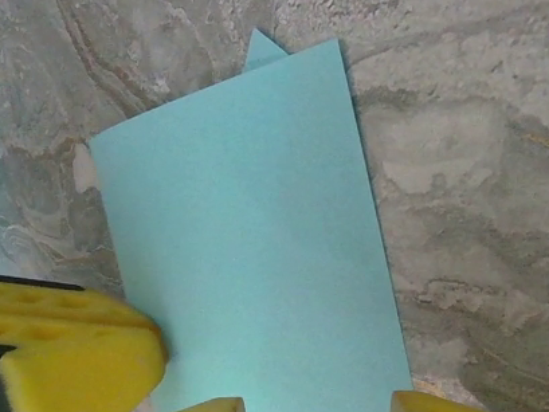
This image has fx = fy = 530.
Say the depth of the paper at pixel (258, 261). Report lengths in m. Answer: 0.130
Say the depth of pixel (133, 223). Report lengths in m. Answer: 0.169
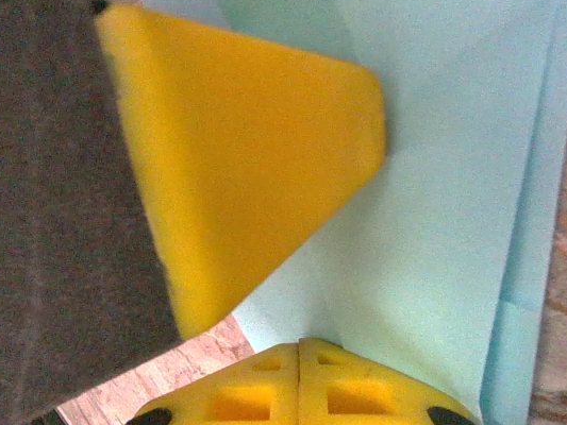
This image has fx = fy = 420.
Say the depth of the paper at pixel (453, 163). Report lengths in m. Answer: 0.060
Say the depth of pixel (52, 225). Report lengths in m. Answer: 0.040
